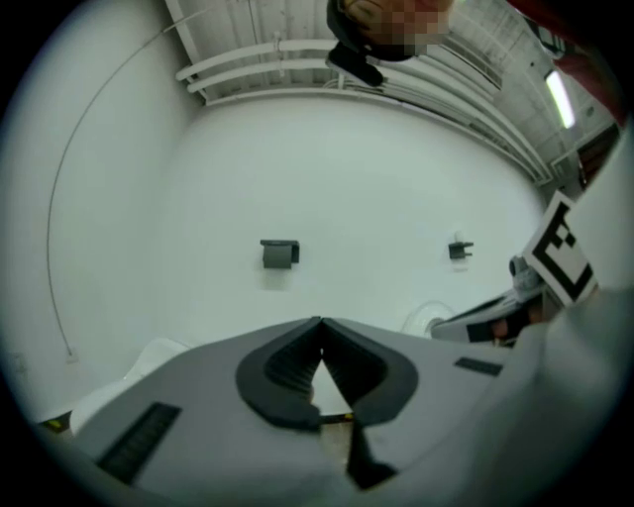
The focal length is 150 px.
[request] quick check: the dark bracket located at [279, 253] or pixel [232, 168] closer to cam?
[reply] The dark bracket located at [279, 253].
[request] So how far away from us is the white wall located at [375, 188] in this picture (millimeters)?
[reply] Approximately 850 mm.
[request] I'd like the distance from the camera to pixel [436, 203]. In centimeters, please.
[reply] Approximately 87.1 cm.
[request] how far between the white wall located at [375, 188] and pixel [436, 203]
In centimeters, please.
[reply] Approximately 48.3 cm.
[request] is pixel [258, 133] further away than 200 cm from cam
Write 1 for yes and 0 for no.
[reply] 0
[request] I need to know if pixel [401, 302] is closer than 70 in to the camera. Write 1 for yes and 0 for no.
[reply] 1
